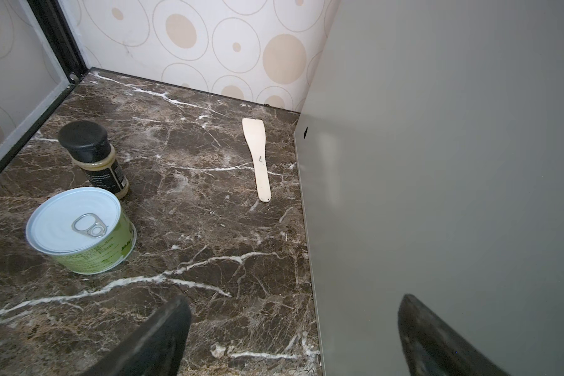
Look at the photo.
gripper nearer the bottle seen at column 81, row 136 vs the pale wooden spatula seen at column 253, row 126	bottle
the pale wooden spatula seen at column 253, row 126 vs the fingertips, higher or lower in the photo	higher
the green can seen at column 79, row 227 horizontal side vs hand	left
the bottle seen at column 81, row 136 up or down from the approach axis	up
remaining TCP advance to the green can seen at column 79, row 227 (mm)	122
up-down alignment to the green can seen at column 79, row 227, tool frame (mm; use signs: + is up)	-46
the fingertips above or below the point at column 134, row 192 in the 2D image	below
